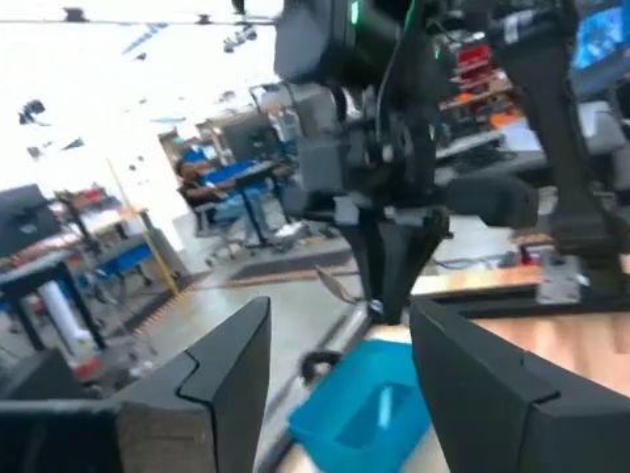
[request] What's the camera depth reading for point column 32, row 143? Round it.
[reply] 15 ft
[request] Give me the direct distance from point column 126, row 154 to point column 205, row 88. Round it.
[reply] 4 ft
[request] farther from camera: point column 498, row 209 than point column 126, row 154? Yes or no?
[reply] no
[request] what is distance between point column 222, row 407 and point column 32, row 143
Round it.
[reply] 18 ft
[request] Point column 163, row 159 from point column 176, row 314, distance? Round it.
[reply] 8 ft
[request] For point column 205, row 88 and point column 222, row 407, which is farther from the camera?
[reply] point column 205, row 88
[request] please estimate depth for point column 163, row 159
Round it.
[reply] 17 ft
